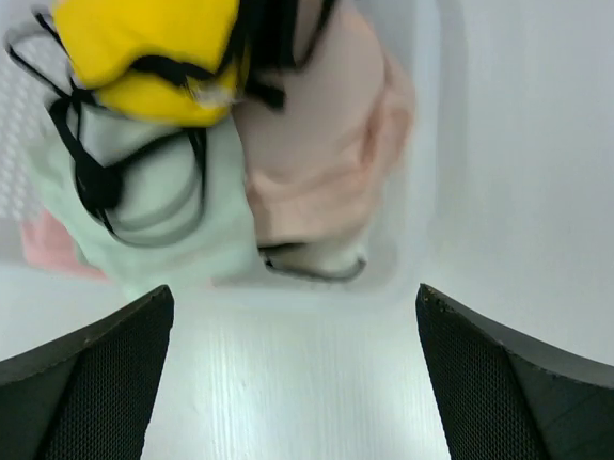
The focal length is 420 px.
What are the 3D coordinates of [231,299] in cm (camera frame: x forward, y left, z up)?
(37.5, 6.9, -6.3)

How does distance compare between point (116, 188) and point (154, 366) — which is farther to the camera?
point (116, 188)

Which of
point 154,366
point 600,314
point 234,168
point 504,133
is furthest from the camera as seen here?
point 504,133

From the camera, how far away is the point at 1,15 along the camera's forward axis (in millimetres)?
338

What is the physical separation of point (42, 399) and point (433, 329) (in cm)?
10.3

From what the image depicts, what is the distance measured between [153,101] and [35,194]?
0.594 ft

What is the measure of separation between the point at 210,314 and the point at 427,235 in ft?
0.670

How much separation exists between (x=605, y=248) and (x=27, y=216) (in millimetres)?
480

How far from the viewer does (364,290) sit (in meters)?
0.360

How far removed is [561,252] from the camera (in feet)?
1.123

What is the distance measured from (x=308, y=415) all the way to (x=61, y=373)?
30.4 cm

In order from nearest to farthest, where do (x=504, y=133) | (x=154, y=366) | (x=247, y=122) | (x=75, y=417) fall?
(x=75, y=417)
(x=154, y=366)
(x=247, y=122)
(x=504, y=133)

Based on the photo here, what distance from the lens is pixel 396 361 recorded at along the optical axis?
1.136ft

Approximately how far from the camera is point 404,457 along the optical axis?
0.333 m

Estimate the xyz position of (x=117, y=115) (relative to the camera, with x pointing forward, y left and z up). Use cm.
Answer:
(25.9, 11.9, 7.2)

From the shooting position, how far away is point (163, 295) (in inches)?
5.40

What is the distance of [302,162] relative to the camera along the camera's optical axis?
0.883 ft

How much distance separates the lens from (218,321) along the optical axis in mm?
374

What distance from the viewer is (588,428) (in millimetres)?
61

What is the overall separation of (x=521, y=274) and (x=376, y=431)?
175 mm

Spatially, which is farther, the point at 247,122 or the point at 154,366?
the point at 247,122

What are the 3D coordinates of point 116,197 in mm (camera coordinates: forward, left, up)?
(252, 116, 20)

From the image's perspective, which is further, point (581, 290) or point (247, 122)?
point (581, 290)
